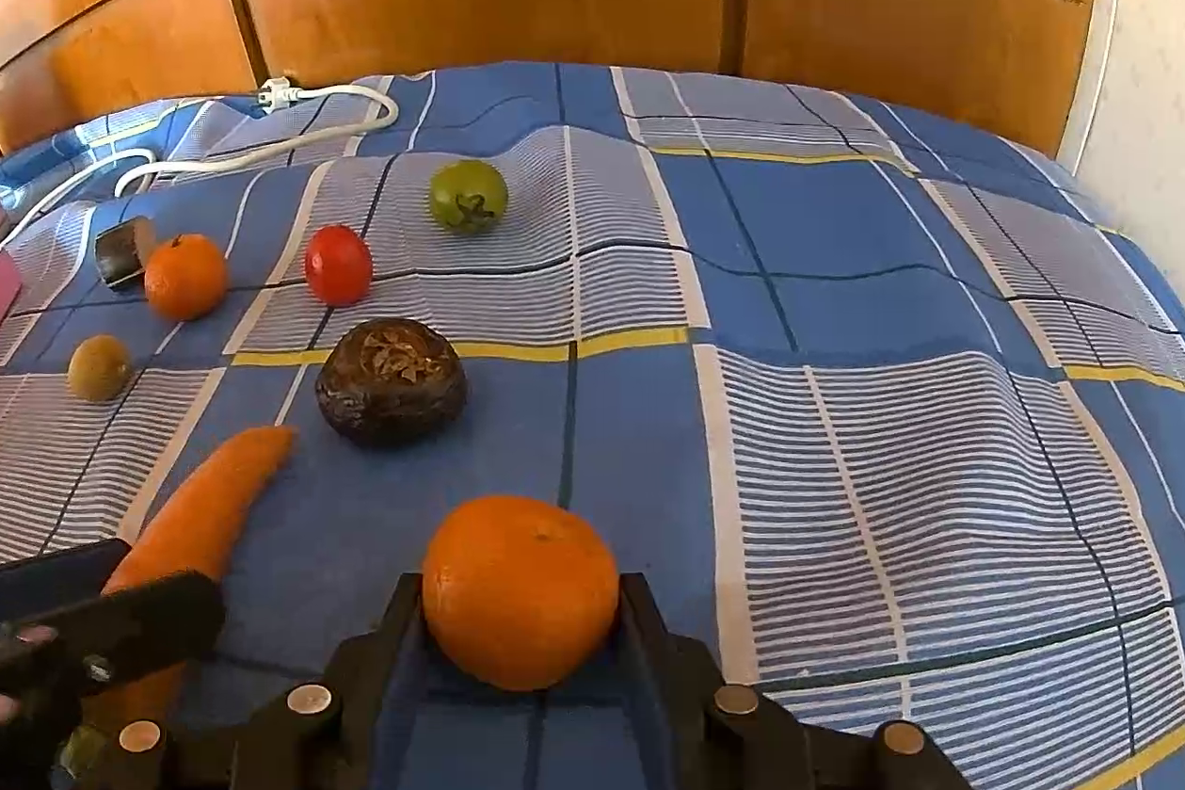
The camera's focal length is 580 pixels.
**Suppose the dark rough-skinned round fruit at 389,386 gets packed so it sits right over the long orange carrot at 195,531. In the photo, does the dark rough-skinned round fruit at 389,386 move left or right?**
left

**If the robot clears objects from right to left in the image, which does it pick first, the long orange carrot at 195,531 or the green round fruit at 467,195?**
the green round fruit

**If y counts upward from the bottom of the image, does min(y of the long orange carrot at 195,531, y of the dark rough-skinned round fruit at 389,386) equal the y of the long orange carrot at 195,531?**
yes

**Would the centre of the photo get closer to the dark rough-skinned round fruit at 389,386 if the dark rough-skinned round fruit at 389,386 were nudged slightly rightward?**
yes

